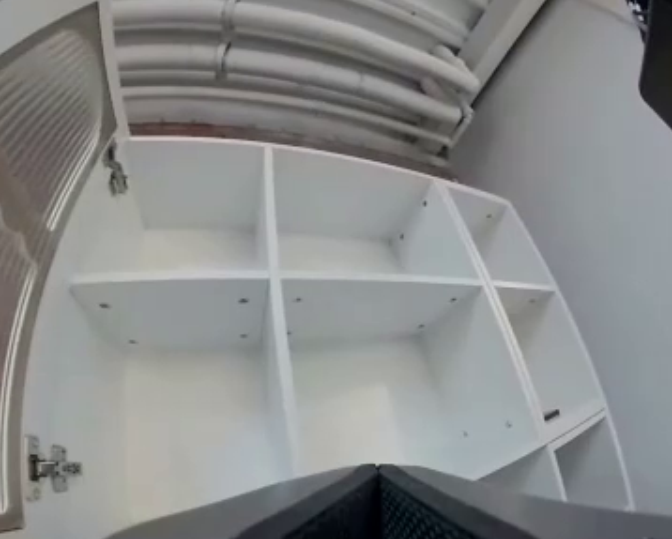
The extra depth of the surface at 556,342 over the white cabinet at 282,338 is 0.24 metres.
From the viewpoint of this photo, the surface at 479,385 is 0.49 metres away.
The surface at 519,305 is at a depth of 0.64 metres.
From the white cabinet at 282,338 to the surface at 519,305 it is 0.62 metres.
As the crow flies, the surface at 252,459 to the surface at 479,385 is 0.46 metres.
